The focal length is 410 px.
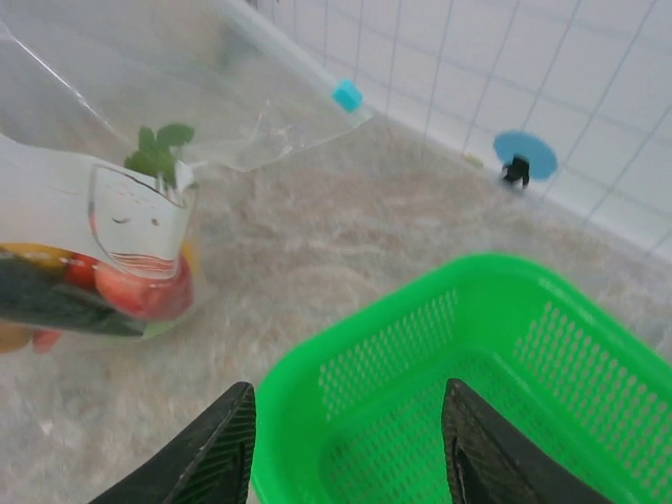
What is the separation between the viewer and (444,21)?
52.0 cm

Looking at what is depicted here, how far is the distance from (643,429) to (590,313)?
8.6cm

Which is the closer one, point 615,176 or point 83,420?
point 83,420

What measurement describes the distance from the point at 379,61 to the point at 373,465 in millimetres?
556

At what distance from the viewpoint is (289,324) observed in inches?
15.68

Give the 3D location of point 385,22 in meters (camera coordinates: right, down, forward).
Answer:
(0.066, -0.329, 0.584)

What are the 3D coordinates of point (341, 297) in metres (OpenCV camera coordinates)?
(0.002, 0.046, 0.420)

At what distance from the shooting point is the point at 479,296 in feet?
1.123

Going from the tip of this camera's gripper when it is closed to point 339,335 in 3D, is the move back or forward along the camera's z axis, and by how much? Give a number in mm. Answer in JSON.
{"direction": "forward", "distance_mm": 189}

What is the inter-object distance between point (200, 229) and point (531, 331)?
1.185 feet

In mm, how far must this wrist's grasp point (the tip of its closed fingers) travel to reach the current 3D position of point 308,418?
219

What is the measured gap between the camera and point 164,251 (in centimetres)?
25.5

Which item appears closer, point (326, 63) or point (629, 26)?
point (629, 26)

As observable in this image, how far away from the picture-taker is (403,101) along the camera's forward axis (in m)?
0.636

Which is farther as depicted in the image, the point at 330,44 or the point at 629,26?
the point at 330,44

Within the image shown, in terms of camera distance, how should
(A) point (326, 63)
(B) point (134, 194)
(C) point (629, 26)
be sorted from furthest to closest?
(A) point (326, 63)
(C) point (629, 26)
(B) point (134, 194)

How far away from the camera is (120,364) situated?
0.366 meters

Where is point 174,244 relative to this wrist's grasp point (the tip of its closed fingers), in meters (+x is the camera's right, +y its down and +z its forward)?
(-0.105, -0.040, 0.161)

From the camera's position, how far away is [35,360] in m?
0.366

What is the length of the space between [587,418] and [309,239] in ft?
1.019

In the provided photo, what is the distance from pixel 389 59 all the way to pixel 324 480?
56.0 cm

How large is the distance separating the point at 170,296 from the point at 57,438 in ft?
0.533

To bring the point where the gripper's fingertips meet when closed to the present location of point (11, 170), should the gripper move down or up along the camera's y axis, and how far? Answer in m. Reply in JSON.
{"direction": "up", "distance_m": 0.077}

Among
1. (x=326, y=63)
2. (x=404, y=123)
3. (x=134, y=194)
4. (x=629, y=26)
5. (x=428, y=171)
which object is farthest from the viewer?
(x=326, y=63)

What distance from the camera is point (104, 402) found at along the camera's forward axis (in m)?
0.344

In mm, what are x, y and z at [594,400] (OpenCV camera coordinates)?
(194, 112, 309)

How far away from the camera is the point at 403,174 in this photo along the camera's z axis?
21.72 inches
